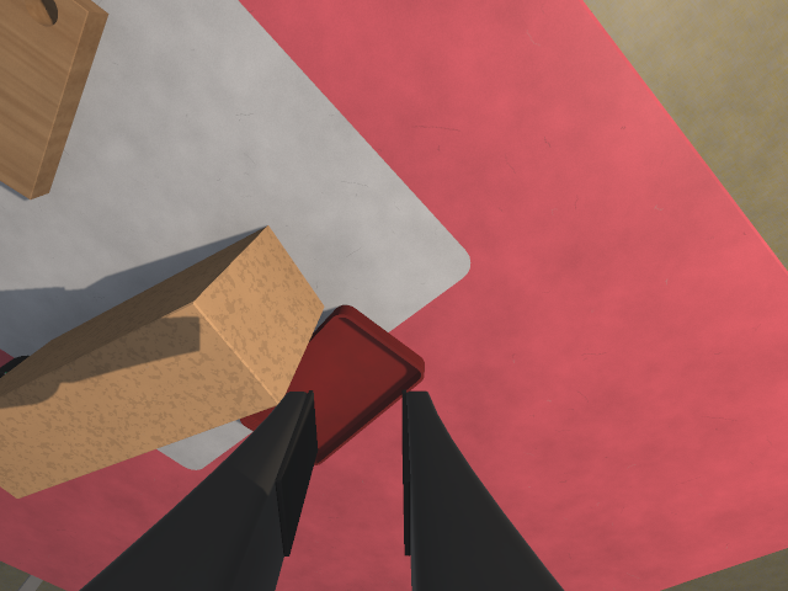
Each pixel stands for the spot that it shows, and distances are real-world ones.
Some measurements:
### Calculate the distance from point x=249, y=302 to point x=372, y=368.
13.2 centimetres

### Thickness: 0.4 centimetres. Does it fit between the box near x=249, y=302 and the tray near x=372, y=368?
yes

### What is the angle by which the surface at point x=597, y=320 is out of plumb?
90 deg

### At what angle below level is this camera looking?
59 deg

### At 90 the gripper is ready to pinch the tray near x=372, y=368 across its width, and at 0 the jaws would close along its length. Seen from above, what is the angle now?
50 deg

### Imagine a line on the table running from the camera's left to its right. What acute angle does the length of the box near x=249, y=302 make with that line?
28 deg

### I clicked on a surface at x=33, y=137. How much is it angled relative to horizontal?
0 deg

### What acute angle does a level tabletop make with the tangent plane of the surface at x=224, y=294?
90 deg

